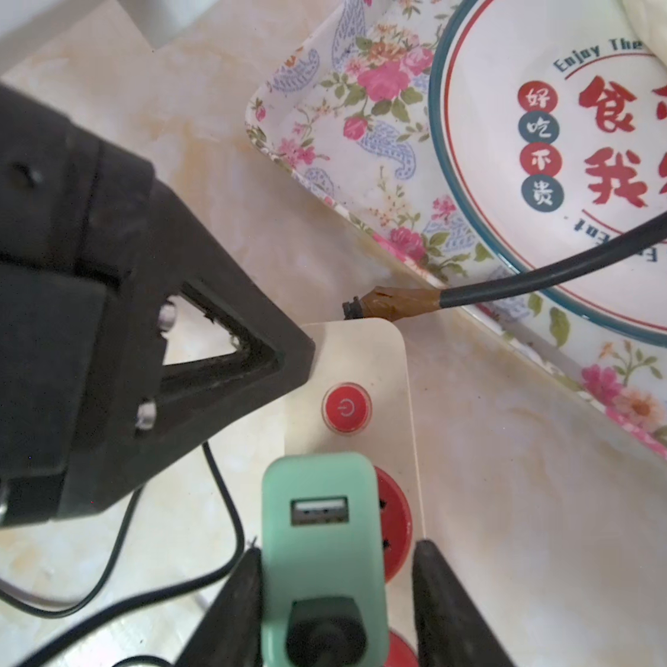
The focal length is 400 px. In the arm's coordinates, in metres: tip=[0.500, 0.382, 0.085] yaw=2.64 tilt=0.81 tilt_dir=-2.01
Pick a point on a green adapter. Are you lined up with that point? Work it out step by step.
Green adapter: pixel (323, 553)
Going straight down, the gripper lands at: (341, 569)
Offset right in the picture ≈ -0.003 m
Offset up in the picture ≈ 0.004 m
Picture right, in the arm's axes = (cos(yaw), sin(yaw)) = (cos(2.64), sin(2.64)) = (-0.877, 0.481)
Picture up, in the arm's axes = (-sin(yaw), cos(yaw)) = (-0.481, -0.877)
Move = offset right × picture right + offset up × picture up = -0.003 × (-0.877, 0.481) + 0.004 × (-0.481, -0.877) = (0.001, -0.005) m
Target = tip + move = (0.500, 0.382) + (0.001, -0.005) = (0.501, 0.377) m
Distance to move = √(0.001² + (-0.005)²) = 0.005 m
Lined up (within 0.02 m)? 0.005 < 0.02, so yes
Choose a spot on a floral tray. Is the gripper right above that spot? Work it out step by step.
Floral tray: pixel (339, 122)
Going straight down, the gripper lands at: (341, 569)
Offset right in the picture ≈ -0.005 m
Offset up in the picture ≈ 0.186 m
Picture right, in the arm's axes = (cos(yaw), sin(yaw)) = (cos(2.64), sin(2.64)) = (-0.877, 0.481)
Picture up, in the arm's axes = (-sin(yaw), cos(yaw)) = (-0.481, -0.877)
Move = offset right × picture right + offset up × picture up = -0.005 × (-0.877, 0.481) + 0.186 × (-0.481, -0.877) = (-0.085, -0.166) m
Target = tip + move = (0.500, 0.382) + (-0.085, -0.166) = (0.415, 0.216) m
Distance to move = √((-0.085)² + (-0.166)²) = 0.186 m
Lined up (within 0.02 m)? 0.186 ≥ 0.02, so no
